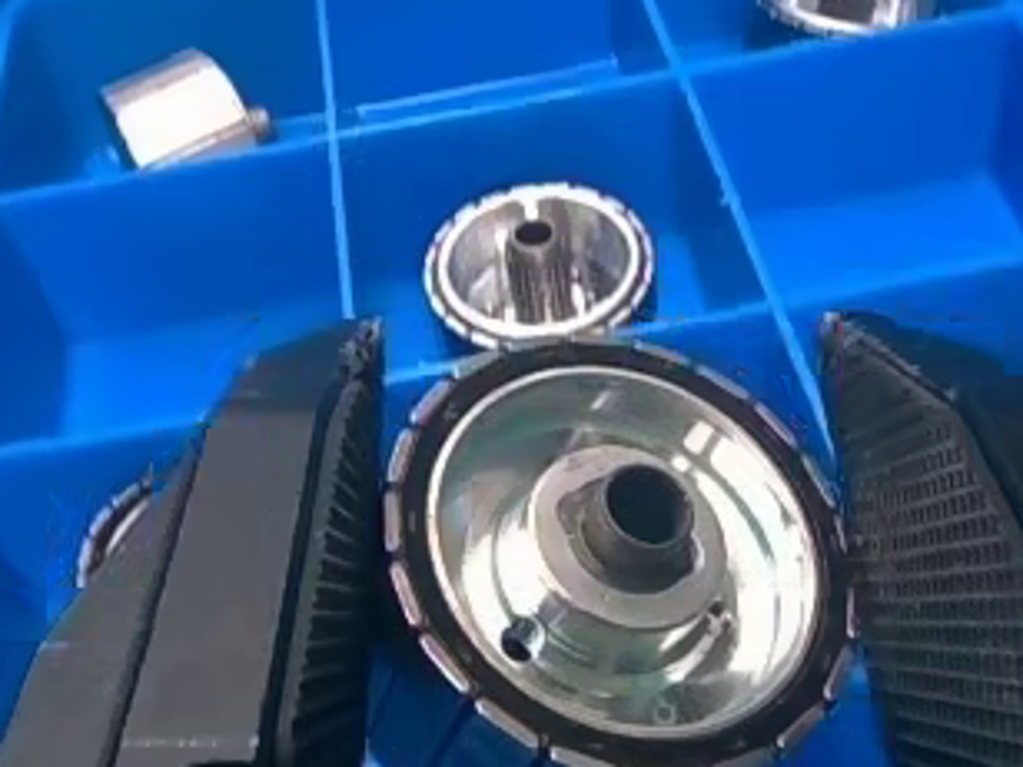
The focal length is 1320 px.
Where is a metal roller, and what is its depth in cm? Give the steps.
Location: (616, 556)
Opposite edges: (394, 595), (848, 620)
Size in the image = √((848 − 394)² + (620 − 595)²) = 455 px
True size ≈ 3.2 cm
Depth = focal length × true size ÷ size in the image = 1320 × 3.2 ÷ 455 = 9.3 cm
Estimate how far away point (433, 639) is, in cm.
8.3
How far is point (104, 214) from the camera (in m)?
0.207
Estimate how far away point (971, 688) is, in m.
0.073
